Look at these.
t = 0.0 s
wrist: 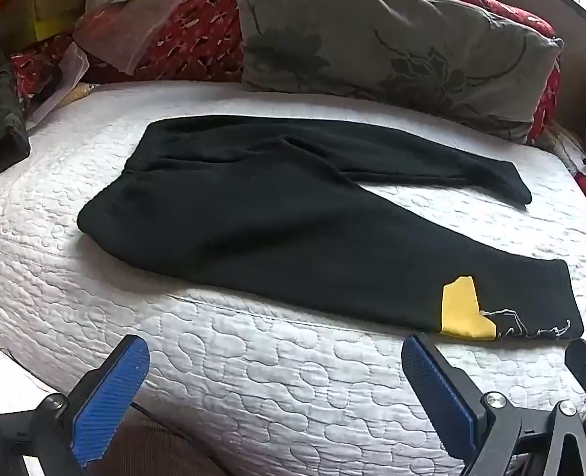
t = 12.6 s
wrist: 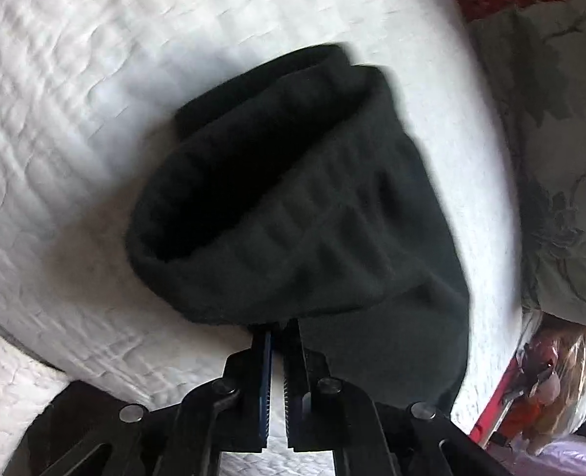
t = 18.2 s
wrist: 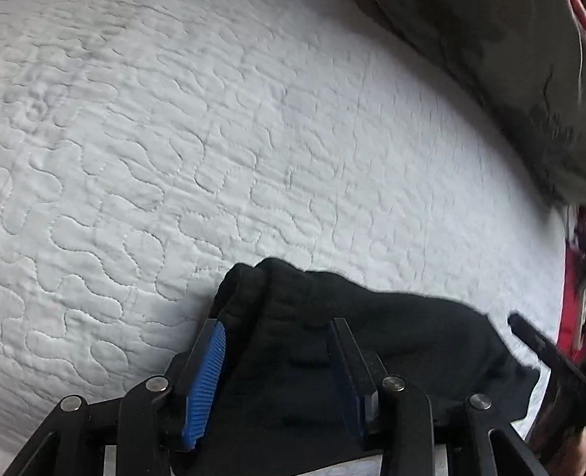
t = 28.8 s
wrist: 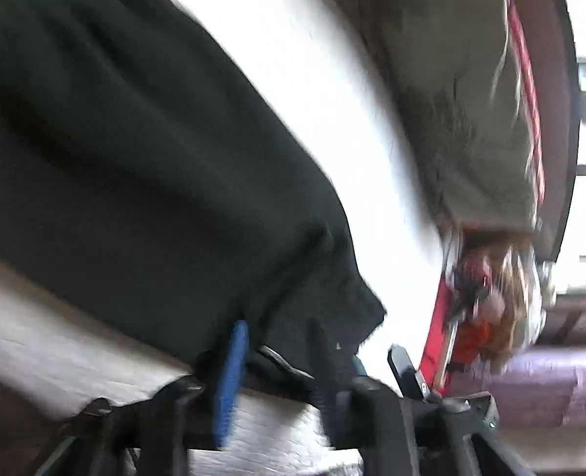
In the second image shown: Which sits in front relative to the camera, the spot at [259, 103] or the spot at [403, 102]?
spot at [259, 103]

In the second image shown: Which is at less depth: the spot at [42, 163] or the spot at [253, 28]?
spot at [42, 163]

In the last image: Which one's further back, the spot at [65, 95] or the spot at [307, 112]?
spot at [307, 112]

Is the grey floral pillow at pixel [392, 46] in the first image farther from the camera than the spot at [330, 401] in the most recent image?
yes

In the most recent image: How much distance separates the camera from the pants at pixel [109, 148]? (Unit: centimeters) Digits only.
11.0

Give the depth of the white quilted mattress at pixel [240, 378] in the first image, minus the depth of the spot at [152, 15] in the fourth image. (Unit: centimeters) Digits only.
6.3

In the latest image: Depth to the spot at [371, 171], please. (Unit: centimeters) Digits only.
34.6

